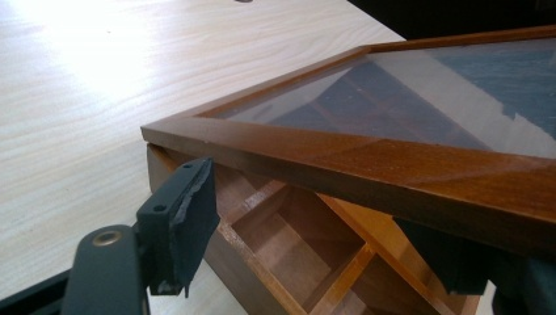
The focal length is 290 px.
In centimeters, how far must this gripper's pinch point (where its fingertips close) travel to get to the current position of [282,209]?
9.9

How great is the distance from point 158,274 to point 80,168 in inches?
6.74

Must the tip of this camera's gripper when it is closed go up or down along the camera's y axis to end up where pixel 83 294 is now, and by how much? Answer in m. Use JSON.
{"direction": "down", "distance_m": 0.017}

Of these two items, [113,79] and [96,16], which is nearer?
[113,79]

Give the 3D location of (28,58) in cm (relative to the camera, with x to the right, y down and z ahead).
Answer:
(-21.8, -8.7, 24.6)

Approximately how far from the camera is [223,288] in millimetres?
176

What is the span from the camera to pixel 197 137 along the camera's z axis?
0.120 meters

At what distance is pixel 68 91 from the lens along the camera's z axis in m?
0.237

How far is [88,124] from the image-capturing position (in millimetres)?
223

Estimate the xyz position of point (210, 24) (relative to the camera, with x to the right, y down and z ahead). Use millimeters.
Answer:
(-88, -174, 370)

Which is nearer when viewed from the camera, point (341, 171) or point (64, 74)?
point (341, 171)

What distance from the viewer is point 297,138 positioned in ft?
0.321

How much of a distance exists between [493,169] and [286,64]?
32.5 cm

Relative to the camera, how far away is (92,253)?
0.197ft

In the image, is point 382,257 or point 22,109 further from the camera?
point 22,109

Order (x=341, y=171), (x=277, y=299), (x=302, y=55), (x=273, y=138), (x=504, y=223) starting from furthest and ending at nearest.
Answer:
1. (x=302, y=55)
2. (x=277, y=299)
3. (x=273, y=138)
4. (x=341, y=171)
5. (x=504, y=223)

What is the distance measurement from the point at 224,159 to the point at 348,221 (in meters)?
0.096

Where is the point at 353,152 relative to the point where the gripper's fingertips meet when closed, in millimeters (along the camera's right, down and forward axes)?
(12, -9, -33)

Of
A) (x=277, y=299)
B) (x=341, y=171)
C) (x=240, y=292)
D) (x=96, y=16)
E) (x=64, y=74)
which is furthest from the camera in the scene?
(x=96, y=16)

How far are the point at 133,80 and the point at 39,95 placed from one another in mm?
71

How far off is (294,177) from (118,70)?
258 mm

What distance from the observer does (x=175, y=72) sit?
0.952ft

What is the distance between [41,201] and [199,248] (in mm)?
159

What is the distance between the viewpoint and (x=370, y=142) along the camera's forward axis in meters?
0.085

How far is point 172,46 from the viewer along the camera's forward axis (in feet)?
1.035

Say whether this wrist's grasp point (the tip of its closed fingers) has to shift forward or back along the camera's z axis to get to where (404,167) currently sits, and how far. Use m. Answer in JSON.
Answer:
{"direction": "back", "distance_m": 0.044}

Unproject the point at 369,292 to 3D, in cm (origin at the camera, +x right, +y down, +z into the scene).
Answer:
(5.8, 8.5, 18.0)
